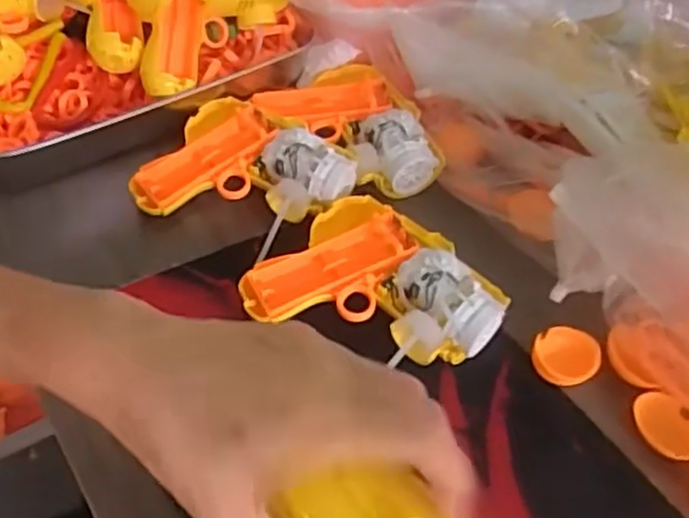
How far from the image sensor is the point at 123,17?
21.49 inches

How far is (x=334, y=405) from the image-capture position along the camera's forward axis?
9.74 inches

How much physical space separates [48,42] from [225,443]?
1.391ft

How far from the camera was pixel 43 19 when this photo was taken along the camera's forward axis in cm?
54.0

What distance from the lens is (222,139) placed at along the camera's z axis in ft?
1.746

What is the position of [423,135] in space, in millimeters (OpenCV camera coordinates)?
(59, -95, 542)

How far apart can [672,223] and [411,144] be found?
0.590 feet

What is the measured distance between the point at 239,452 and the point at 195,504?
0.027 meters

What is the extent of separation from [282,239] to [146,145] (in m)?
0.139

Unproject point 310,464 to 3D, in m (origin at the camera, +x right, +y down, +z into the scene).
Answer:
(-0.012, 0.068, 0.244)

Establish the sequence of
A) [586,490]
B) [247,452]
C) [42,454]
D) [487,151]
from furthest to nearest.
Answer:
[42,454], [487,151], [586,490], [247,452]

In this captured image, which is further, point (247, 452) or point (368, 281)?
point (368, 281)

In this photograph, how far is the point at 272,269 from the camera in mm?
457

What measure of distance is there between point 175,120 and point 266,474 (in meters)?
0.351

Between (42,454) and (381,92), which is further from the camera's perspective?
(42,454)

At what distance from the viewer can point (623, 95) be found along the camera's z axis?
539mm

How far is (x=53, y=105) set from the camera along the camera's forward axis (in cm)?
51.8

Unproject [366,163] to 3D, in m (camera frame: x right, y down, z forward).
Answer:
(0.015, -0.071, 0.522)

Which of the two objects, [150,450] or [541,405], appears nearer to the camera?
[150,450]

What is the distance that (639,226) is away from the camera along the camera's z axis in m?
0.447

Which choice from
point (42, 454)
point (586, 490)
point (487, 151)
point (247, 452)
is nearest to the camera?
point (247, 452)

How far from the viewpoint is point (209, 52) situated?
569 mm

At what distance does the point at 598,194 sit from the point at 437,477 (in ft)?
0.885
